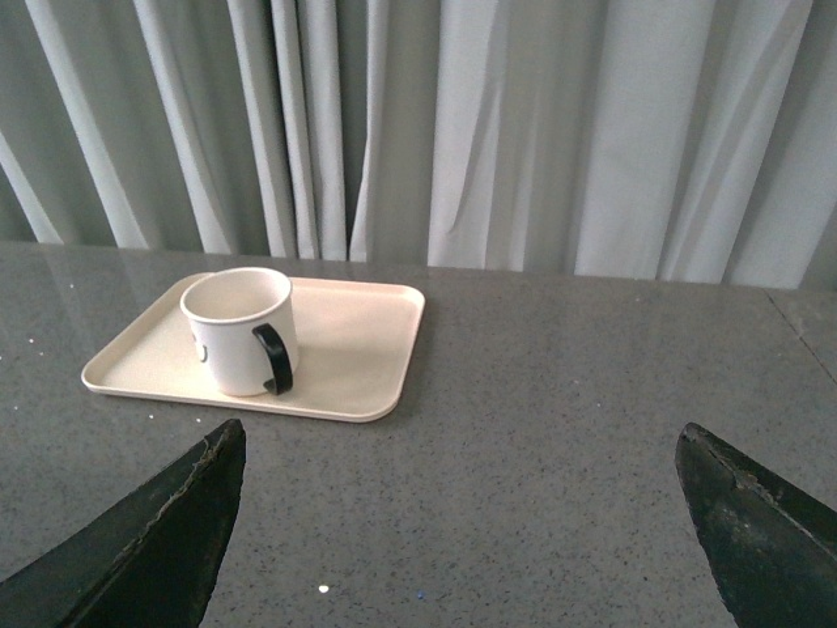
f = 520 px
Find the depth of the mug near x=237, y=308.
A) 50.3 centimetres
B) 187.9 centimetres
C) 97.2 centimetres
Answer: A)
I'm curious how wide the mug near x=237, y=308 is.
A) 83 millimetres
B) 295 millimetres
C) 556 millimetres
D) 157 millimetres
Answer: A)
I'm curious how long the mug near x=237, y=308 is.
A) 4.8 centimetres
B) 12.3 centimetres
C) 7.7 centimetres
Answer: B)
